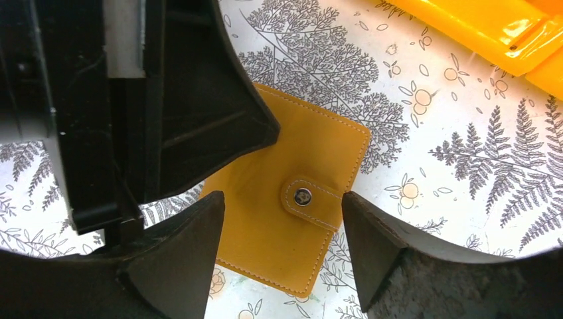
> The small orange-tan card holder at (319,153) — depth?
16.4 centimetres
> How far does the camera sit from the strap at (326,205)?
16.0 centimetres
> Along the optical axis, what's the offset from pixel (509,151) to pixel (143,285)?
-11.5 centimetres
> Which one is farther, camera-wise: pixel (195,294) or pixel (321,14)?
pixel (321,14)
